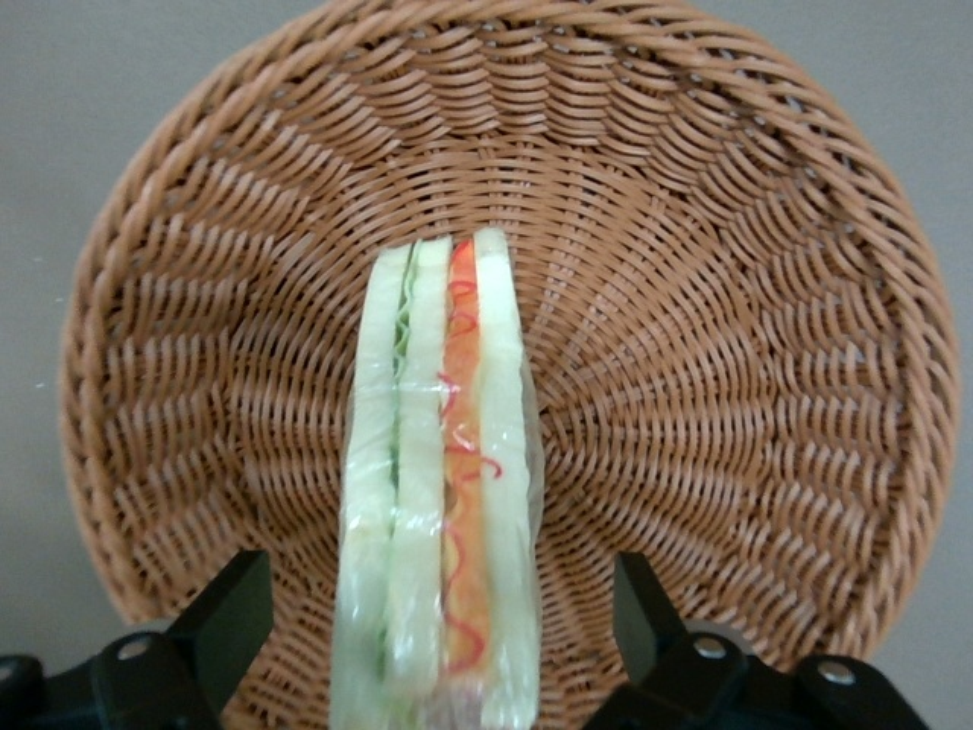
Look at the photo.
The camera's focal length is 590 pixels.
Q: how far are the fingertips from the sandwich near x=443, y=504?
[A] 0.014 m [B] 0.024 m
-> B
